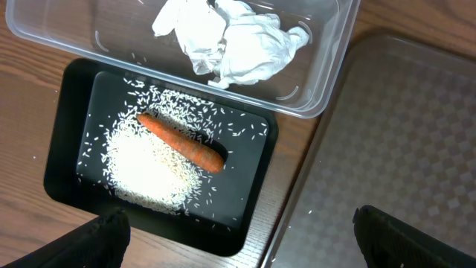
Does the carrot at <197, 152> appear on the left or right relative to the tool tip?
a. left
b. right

a. left

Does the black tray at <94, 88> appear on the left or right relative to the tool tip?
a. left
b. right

a. left

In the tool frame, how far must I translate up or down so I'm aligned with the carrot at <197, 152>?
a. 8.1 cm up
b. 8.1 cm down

b. 8.1 cm down

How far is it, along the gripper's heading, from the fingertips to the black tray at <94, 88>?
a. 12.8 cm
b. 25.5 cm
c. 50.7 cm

b. 25.5 cm

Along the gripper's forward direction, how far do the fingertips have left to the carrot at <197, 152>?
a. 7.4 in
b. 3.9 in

a. 7.4 in

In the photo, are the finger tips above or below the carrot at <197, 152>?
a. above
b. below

b. below

